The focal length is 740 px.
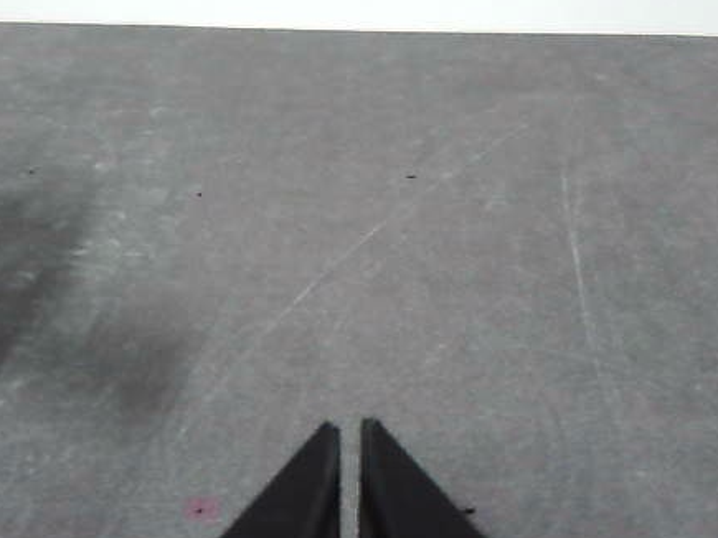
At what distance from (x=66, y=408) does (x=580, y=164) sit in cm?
32.9

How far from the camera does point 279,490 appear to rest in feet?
0.32

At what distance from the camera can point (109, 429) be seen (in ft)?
0.89

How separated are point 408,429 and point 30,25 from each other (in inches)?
21.56

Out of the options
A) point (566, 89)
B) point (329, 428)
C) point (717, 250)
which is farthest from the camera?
point (566, 89)

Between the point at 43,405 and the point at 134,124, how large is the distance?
0.26 metres

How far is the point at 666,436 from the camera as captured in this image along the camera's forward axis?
0.920 ft

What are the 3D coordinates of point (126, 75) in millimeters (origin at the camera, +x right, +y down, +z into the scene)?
(-175, -146, 559)

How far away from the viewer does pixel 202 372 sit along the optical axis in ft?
0.98

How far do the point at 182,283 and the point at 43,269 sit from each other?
6.7 cm

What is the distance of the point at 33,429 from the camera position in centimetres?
27.0

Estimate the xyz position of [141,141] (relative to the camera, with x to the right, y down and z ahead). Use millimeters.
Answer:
(-138, -81, 469)

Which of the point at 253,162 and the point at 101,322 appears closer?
the point at 101,322

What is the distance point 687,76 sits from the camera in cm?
59.9

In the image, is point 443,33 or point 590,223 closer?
point 590,223

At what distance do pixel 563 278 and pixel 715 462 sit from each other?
4.54 inches

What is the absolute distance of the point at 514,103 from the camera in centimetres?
54.0

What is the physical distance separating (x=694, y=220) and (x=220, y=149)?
0.911 feet

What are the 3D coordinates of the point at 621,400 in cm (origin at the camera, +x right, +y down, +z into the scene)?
(10.3, 5.2, 29.5)

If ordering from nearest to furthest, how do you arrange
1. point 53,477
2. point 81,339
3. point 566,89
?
1. point 53,477
2. point 81,339
3. point 566,89

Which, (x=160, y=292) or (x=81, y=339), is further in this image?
(x=160, y=292)

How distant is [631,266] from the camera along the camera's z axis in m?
0.37

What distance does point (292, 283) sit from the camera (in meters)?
0.35
